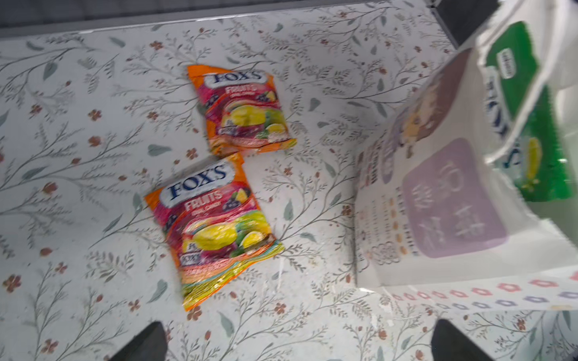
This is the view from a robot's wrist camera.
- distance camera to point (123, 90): 410 millimetres
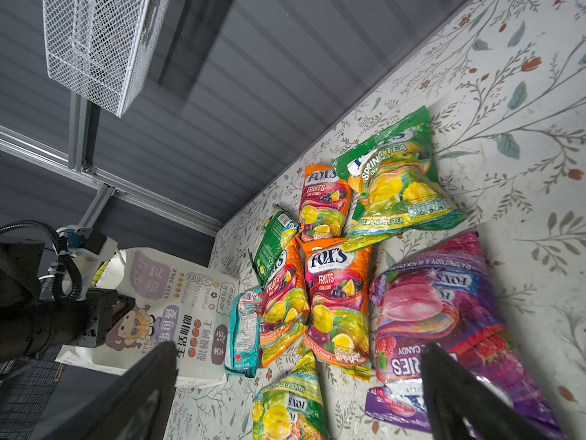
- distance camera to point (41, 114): 624 millimetres
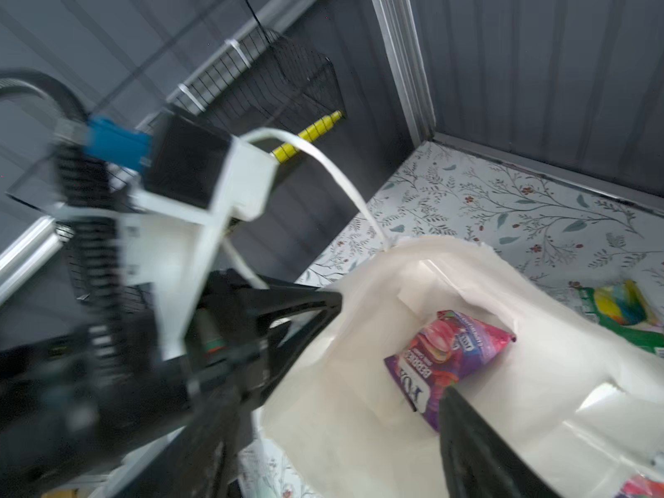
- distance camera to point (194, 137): 104 millimetres
